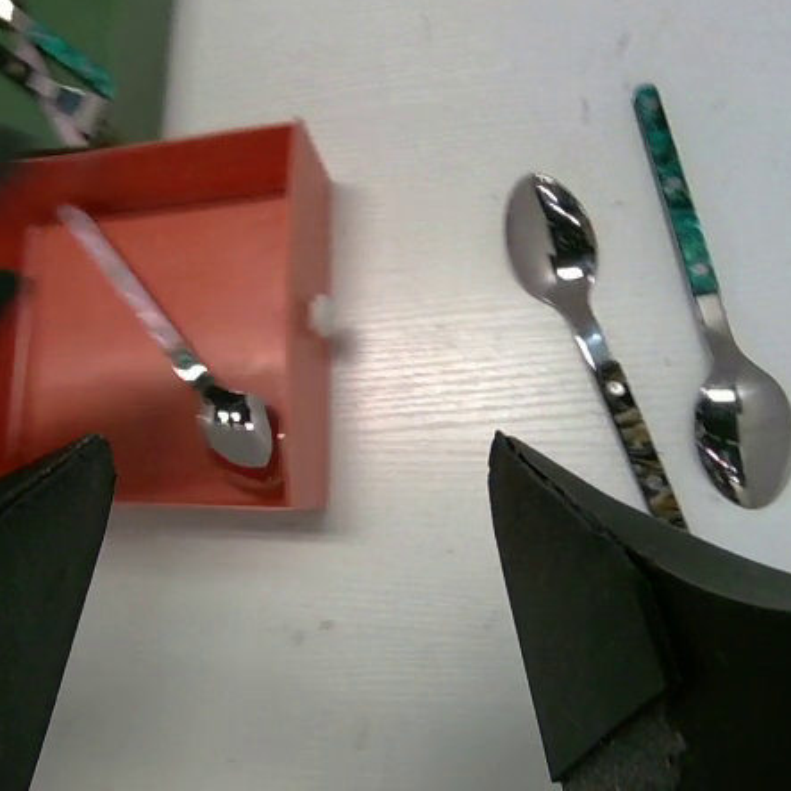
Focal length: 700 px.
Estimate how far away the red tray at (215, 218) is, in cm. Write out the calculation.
Actual span ≈ 19.0 cm
Edge pixels: (126, 501), (133, 148)
Span in the image = √((133 − 126)² + (501 − 148)²) = 353 px
Depth = focal length × actual span / span in the image = 700 × 19.0 / 353 = 37.7 cm
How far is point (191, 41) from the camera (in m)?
0.435
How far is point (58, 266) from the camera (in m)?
0.424
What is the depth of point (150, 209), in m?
0.416
